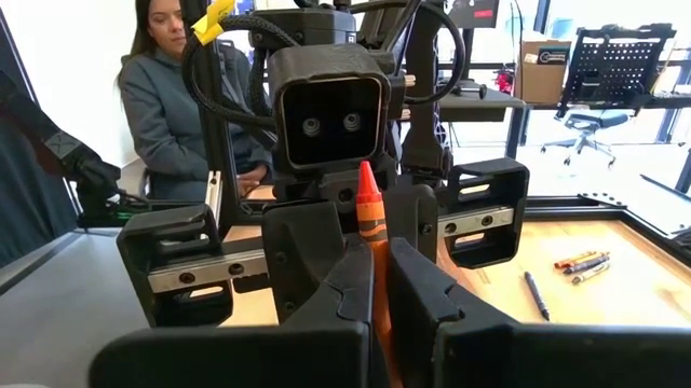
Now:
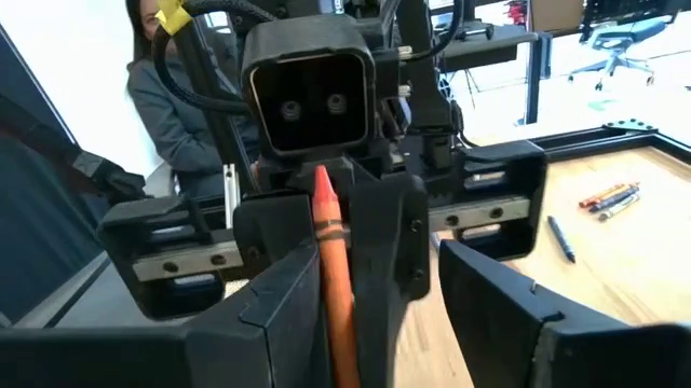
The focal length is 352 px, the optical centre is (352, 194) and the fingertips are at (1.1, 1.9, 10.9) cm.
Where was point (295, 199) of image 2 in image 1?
[322, 206]
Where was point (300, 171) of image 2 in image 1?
[321, 182]
